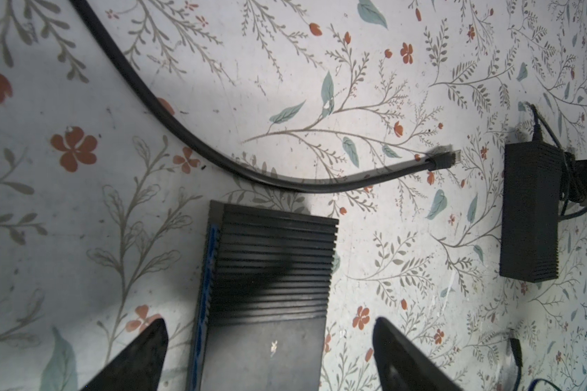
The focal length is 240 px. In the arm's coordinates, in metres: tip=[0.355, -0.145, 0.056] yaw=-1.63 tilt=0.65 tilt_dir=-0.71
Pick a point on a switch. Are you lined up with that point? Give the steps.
Switch: at (268, 271)
Going straight down, the gripper lands at: (251, 315)
Offset right in the image ≈ 0.009 m
Offset up in the image ≈ 0.019 m
Image right, in the arm's axes = (cos(yaw), sin(yaw)) = (cos(-1.63), sin(-1.63)) = (-0.059, -0.998)
Image up, in the arm's axes = (-sin(yaw), cos(yaw)) = (0.998, -0.059)
Move = offset right × image right + offset up × image up = 0.009 × (-0.059, -0.998) + 0.019 × (0.998, -0.059) = (0.018, -0.010) m
Target = tip + move = (0.355, -0.145) + (0.018, -0.010) = (0.373, -0.155) m
Distance to move = √(0.018² + (-0.010)²) = 0.021 m
Lined up (within 0.02 m)? 0.021 ≥ 0.02, so no
